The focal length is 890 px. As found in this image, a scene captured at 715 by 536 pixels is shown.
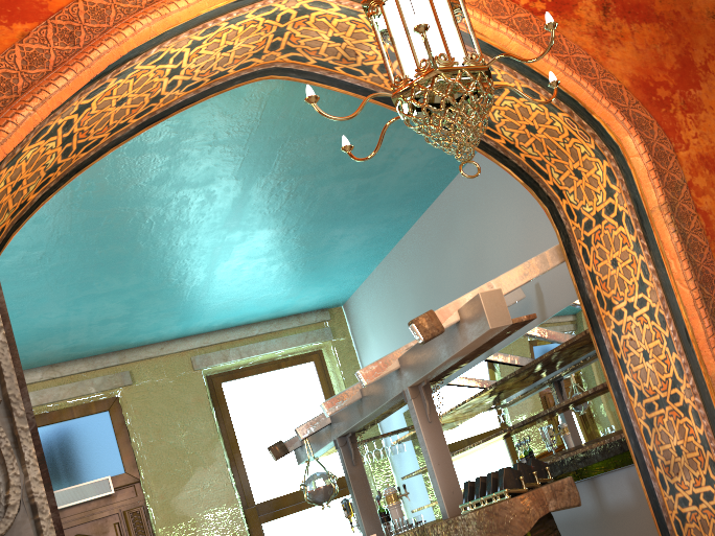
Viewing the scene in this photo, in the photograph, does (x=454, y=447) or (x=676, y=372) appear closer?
(x=676, y=372)

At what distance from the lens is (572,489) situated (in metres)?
6.03

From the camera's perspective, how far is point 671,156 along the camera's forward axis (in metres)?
5.67

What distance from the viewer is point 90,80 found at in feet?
16.1

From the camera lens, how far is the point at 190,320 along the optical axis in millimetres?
11719

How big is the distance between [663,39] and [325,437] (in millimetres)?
5503

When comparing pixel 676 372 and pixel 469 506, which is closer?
pixel 676 372

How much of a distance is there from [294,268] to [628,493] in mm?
4997

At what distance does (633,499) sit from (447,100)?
443 centimetres

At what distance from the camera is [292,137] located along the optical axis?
7.47 m

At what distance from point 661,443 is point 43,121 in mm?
4025

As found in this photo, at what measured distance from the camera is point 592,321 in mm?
6331

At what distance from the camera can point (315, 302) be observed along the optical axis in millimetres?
12550

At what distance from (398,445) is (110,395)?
11.8 feet

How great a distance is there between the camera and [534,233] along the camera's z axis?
801 cm

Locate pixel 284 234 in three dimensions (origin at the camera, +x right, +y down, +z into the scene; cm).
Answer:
(-70, -33, 962)

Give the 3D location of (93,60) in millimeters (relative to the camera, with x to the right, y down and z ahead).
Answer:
(-1181, -954, 4743)

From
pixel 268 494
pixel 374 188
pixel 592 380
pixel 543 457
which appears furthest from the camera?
pixel 268 494

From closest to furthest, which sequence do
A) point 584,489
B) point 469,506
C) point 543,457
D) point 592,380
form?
point 469,506, point 592,380, point 584,489, point 543,457

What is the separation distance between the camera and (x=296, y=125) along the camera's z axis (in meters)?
7.29

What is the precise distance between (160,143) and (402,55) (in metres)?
3.33

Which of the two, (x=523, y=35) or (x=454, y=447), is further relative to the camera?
(x=454, y=447)

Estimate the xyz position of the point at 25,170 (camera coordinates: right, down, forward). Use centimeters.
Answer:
(-156, -46, 508)
